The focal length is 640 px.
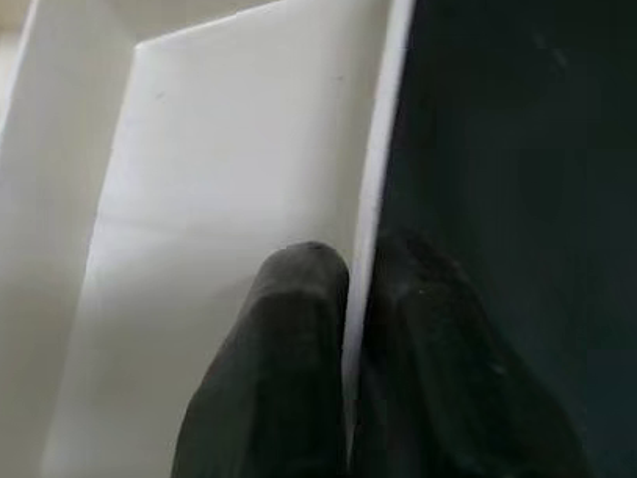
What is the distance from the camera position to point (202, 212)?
0.399 feet

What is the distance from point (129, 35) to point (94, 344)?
0.220ft

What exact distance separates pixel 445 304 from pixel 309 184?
0.171 feet

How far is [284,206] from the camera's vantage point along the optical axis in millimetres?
117

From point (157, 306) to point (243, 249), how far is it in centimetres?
2.0

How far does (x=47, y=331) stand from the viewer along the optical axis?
11.6 cm

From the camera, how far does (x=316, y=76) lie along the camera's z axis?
0.12 meters

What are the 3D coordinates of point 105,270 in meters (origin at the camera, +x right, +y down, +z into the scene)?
(-0.042, 0.006, 0.124)

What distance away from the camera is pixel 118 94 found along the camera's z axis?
13.4 cm

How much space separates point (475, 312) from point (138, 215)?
7.8 cm

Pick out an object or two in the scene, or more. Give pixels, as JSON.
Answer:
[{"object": "thin rim wall", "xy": [377, 149]}]

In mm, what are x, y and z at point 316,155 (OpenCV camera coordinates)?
(-1, -16, 119)

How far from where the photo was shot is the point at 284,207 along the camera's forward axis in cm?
11.7

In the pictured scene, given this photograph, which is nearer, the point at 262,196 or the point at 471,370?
the point at 471,370

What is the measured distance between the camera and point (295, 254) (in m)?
0.08

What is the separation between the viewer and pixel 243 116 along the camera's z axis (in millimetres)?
126

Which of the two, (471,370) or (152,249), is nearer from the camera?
(471,370)
